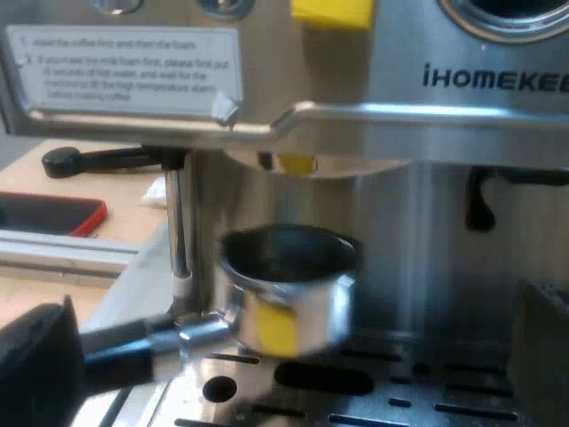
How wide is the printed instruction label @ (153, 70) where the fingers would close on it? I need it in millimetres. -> 26
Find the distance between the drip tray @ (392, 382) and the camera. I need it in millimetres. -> 300
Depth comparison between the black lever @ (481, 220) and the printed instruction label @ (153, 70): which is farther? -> black lever
